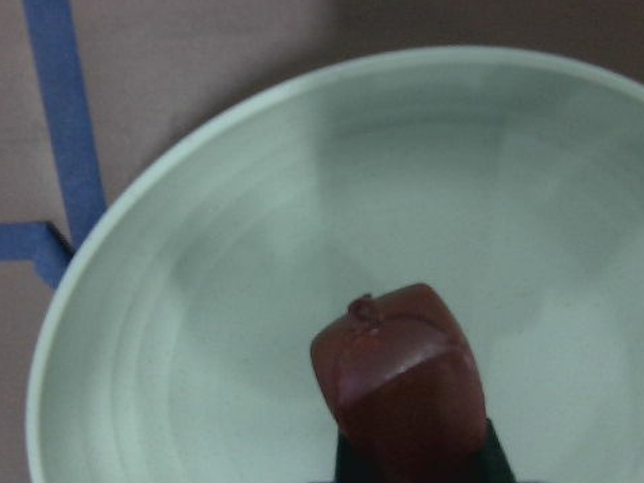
Please tell me the depth of the point at <83, 439> as seen from the camera. [millimetres] -> 161 mm
Distance of the point at <45, 277> from the lens, in millimetres? -> 166 mm
What is the true 3D distance from the point at <417, 3> to the point at <24, 8>, in millimetres? -> 89 mm
how much farther is the point at <567, 308> compared to the point at <24, 8>
[millimetres] -> 26 mm
dist the point at <461, 190> to the point at <276, 316>, in millimetres? -> 58 mm
